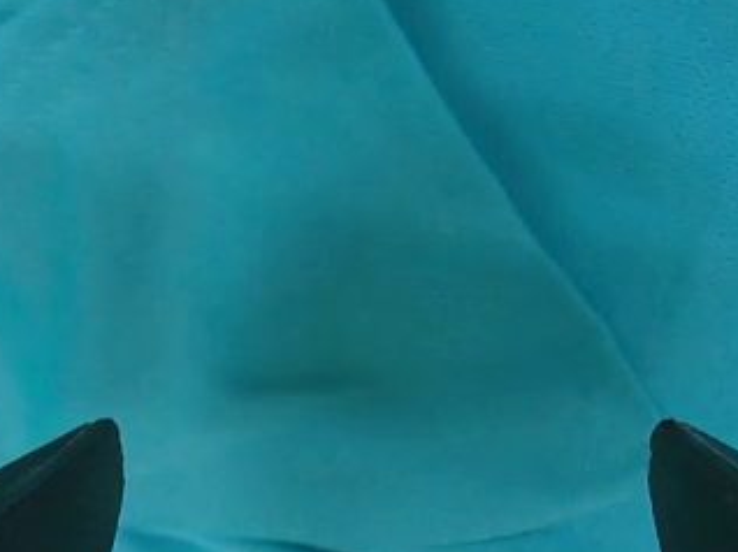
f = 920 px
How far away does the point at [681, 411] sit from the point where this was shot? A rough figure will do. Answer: 0.18 metres
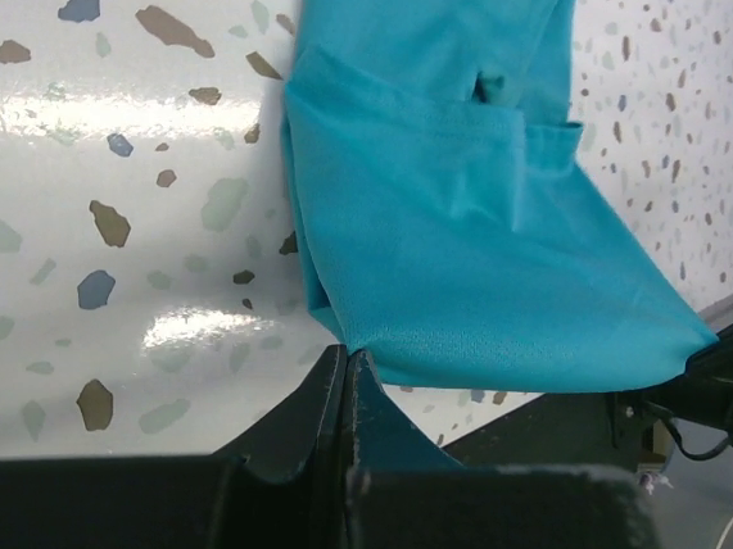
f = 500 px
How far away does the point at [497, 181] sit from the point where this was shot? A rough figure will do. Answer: 0.28 metres
